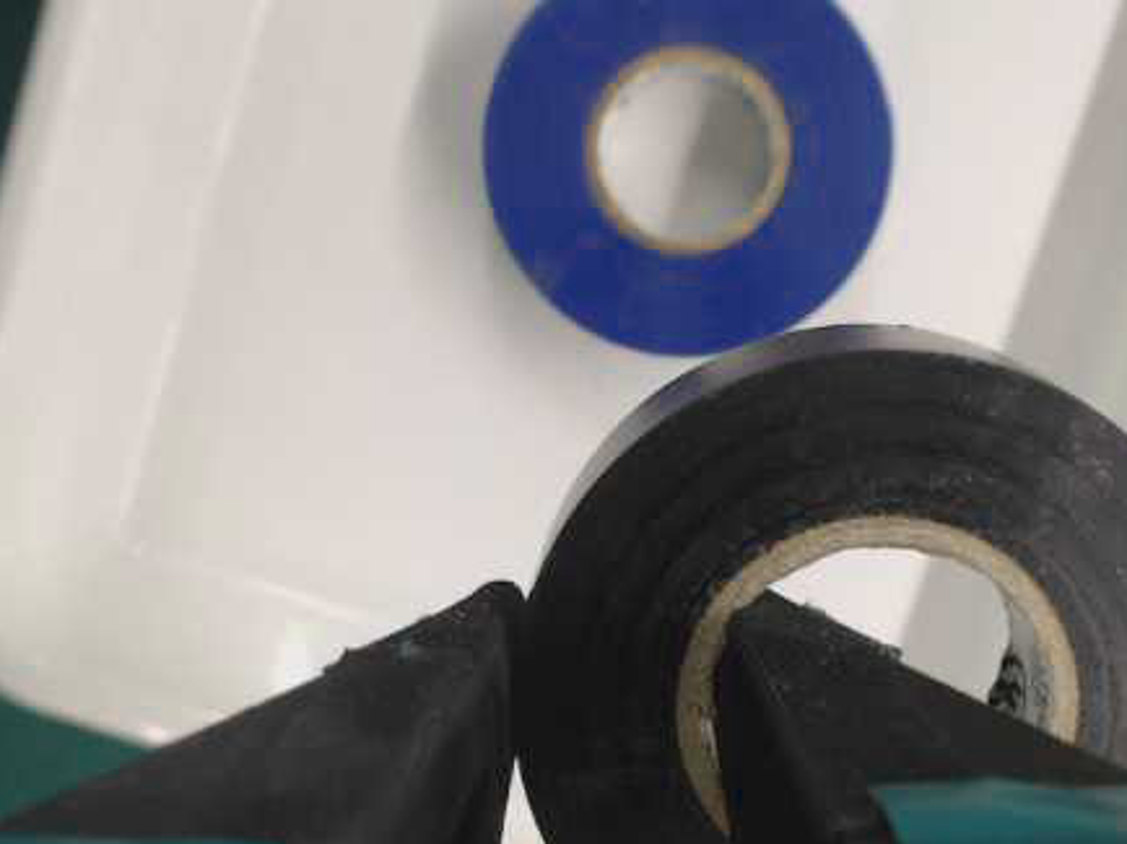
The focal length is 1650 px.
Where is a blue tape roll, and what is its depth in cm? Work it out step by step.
Location: (645, 297)
Opposite edges: (486, 155), (891, 155)
Span in pixels = 891 - 486 = 405 px
Real span ~ 7.4 cm
Distance = focal length * real span / span in pixels = 1650 * 7.4 / 405 = 30.1 cm
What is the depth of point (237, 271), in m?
0.326
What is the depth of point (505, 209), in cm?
30.3
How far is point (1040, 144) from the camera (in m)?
0.320
